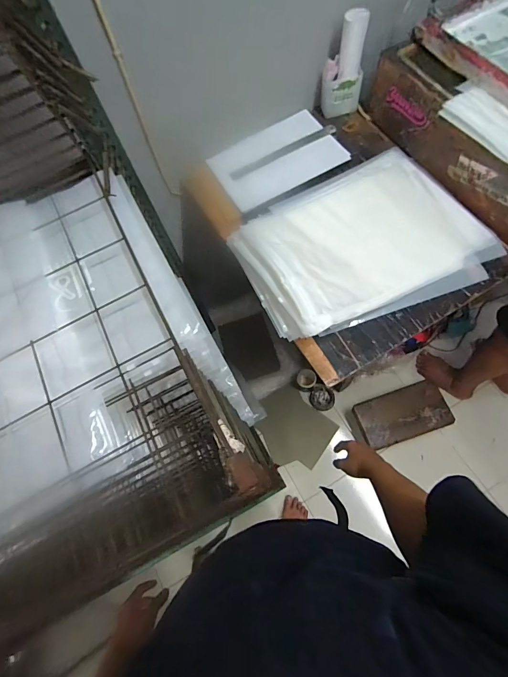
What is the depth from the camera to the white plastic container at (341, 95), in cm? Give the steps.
Opposite edges: (324, 74), (324, 118)
Real size across the view ≈ 11.8 cm
Size in the image = 118 - 74 = 44 px
Focal length ≈ 350 px
Depth = focal length · real size / size in the image = 350 · 11.8 / 44 = 93.9 cm
